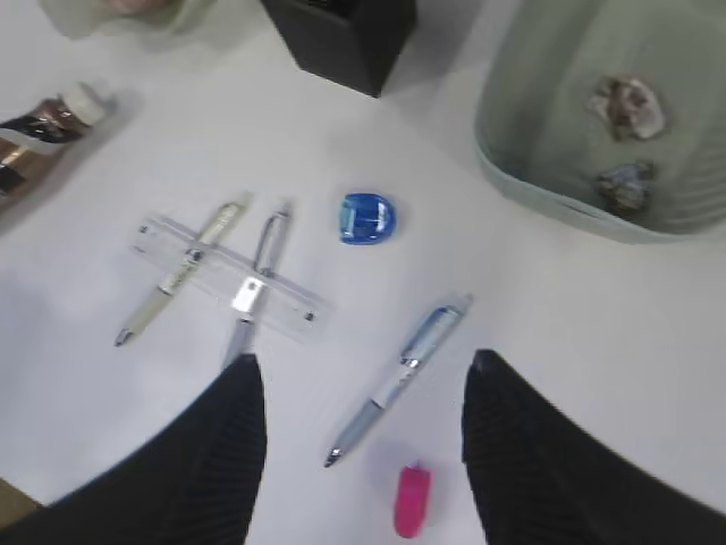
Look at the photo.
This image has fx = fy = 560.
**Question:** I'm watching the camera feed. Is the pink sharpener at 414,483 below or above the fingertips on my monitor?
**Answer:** below

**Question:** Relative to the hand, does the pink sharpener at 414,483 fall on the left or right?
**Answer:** right

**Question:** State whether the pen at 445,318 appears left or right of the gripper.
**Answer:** right

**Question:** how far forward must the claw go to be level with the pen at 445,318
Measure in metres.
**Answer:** 0.230 metres

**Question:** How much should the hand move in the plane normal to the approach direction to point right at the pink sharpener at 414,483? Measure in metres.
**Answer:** right 0.037 metres, down 0.205 metres

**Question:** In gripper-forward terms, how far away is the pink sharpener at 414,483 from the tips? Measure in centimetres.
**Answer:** 15.9 centimetres

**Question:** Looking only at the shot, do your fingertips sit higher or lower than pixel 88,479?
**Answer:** higher

